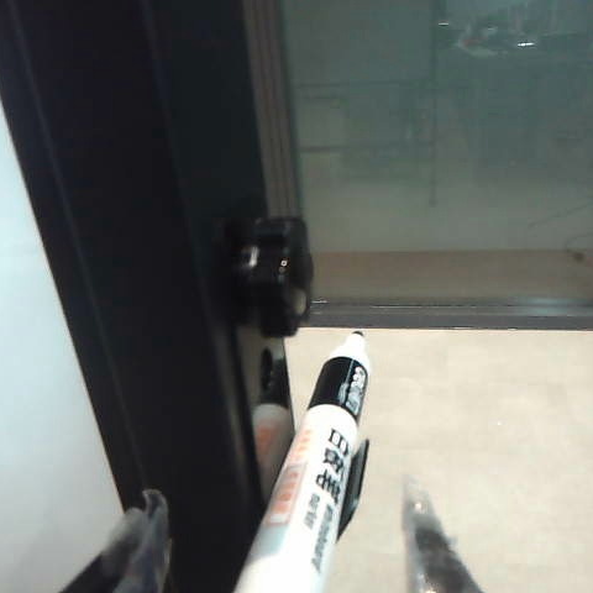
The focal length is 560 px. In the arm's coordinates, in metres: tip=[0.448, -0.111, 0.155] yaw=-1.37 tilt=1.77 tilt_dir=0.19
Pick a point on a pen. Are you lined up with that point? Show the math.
Pen: at (311, 496)
Going straight down, the gripper lands at: (288, 558)
Error right in the image ≈ 0.004 m
Error up in the image ≈ 0.014 m
Image right, in the arm's axes = (cos(yaw), sin(yaw)) = (cos(-1.37), sin(-1.37)) = (0.199, -0.980)
Image up, in the arm's axes = (-sin(yaw), cos(yaw)) = (0.980, 0.199)
Move = error right × image right + error up × image up = 0.004 × (0.199, -0.980) + 0.014 × (0.980, 0.199) = (0.015, -0.001) m
Target = tip + move = (0.448, -0.111) + (0.015, -0.001) = (0.463, -0.112) m
Distance to move = √(0.015² + (-0.001)²) = 0.015 m
Lined up (within 0.02 m)? 0.015 < 0.02, so yes
